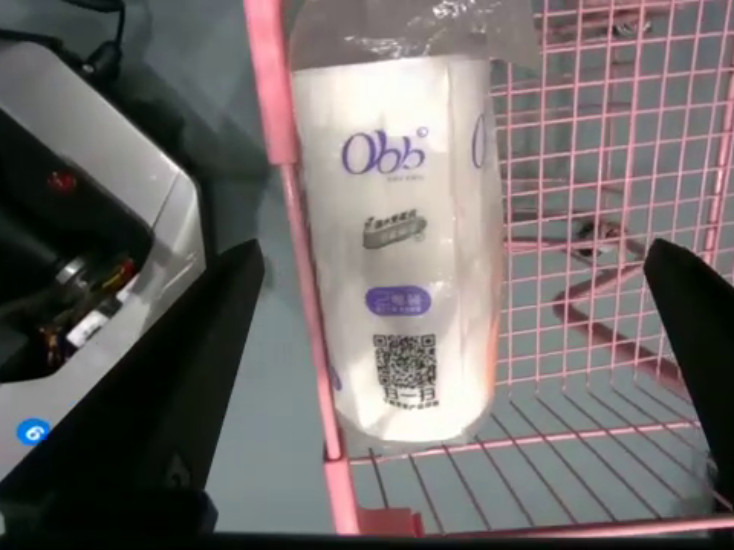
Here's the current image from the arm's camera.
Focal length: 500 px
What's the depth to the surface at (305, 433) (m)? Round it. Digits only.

1.11

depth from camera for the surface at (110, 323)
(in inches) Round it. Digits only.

29

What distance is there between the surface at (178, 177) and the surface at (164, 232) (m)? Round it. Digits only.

0.08

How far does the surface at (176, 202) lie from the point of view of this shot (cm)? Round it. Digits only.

66

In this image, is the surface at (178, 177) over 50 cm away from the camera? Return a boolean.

True

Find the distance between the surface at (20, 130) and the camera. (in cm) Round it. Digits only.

63

